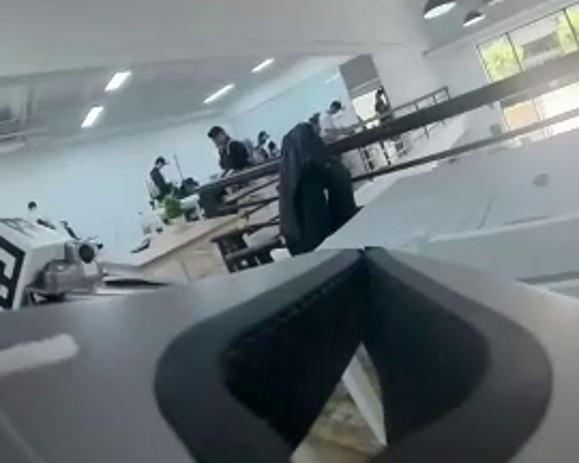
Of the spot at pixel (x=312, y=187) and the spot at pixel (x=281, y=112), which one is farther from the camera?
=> Looks like the spot at pixel (x=281, y=112).
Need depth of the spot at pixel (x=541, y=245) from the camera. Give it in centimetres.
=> Roughly 43 centimetres.
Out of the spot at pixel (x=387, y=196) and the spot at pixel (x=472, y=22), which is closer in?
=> The spot at pixel (x=387, y=196) is nearer.
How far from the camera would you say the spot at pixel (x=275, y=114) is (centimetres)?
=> Somewhere near 486 centimetres.
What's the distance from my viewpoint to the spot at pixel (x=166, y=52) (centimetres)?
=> Somewhere near 257 centimetres.
